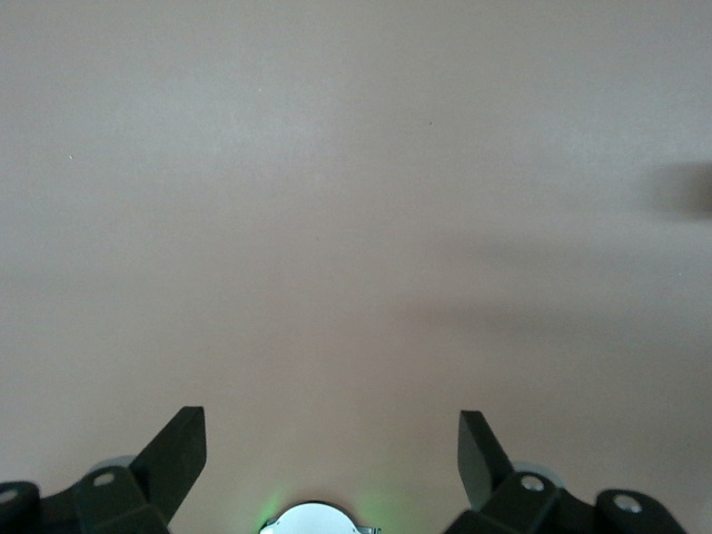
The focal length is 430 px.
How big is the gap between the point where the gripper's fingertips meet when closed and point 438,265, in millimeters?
477

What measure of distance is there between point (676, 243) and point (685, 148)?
0.129 metres

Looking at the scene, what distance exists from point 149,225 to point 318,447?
42.8 cm

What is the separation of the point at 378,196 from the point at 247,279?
22.6 centimetres

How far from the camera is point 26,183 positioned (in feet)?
2.001

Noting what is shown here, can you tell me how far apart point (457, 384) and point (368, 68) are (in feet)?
1.543

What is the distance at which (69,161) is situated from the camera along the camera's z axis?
1.976 feet

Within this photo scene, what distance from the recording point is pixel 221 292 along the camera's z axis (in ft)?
2.089

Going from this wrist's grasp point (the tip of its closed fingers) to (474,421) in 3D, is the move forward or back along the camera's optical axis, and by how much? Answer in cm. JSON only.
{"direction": "back", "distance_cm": 2.5}

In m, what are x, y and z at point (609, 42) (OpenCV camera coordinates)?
(0.322, -0.295, 0.551)

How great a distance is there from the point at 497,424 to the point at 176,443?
25.03 inches

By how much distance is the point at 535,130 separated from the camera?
0.576 meters

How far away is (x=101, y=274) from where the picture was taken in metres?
0.636

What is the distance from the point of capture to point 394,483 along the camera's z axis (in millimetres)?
699

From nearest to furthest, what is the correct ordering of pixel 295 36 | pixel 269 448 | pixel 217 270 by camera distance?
pixel 295 36
pixel 217 270
pixel 269 448

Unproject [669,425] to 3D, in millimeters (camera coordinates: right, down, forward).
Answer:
(482, 239, 665)

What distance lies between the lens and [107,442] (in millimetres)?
697

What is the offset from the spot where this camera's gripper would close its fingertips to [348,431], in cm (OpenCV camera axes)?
(-0.7, 19.0, 51.6)

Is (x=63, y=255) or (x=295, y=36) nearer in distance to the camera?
(x=295, y=36)

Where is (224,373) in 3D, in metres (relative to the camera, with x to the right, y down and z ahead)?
(-0.209, 0.157, 0.665)

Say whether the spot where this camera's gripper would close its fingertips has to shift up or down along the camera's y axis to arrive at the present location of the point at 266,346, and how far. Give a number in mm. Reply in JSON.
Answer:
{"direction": "down", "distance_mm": 51}

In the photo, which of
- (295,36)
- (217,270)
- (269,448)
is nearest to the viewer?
(295,36)

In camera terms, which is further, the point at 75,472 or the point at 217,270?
the point at 75,472

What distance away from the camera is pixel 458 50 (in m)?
0.557

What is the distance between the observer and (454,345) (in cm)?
64.4

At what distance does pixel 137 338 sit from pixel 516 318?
1.881 ft

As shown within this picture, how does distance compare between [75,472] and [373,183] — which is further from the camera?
[75,472]
